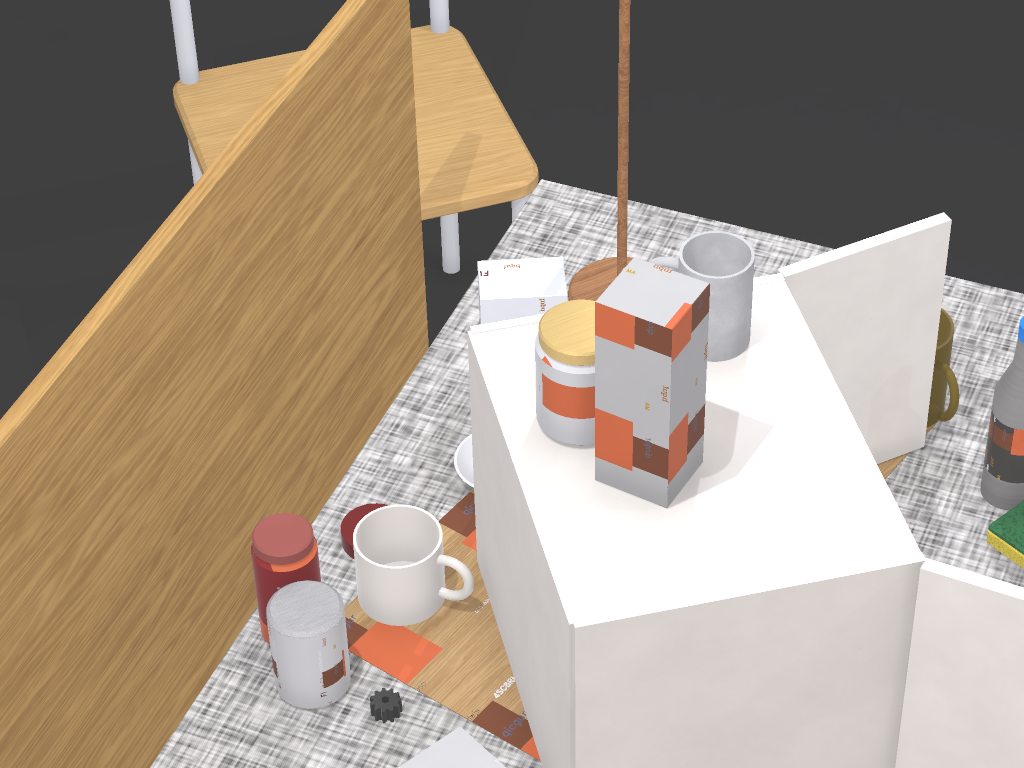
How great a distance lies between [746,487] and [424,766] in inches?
16.63

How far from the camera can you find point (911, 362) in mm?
2599

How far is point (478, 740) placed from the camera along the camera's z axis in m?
2.414

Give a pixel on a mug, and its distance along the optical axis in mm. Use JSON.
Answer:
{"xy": [403, 565], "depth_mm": 2581}

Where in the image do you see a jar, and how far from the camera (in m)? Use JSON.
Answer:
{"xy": [566, 372], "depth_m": 2.197}

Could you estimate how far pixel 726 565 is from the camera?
214.7cm

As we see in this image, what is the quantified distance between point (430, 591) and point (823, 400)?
463 mm

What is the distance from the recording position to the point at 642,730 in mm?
2206

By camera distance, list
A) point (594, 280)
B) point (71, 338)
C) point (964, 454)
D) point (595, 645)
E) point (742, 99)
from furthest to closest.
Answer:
point (742, 99)
point (594, 280)
point (964, 454)
point (71, 338)
point (595, 645)

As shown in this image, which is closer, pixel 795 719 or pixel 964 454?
pixel 795 719

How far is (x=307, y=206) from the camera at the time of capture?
285.3 centimetres

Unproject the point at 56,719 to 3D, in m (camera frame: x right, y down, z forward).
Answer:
(-0.464, 0.342, 2.576)

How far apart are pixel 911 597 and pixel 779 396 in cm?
23.8

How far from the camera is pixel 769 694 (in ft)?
7.265

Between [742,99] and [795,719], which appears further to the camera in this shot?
[742,99]

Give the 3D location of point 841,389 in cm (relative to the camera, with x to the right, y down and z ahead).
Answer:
(33.6, 0.6, 257.5)

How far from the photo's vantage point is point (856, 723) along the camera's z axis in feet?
7.450

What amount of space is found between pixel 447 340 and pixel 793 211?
1424mm

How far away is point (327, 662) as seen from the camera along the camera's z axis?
2.406 metres
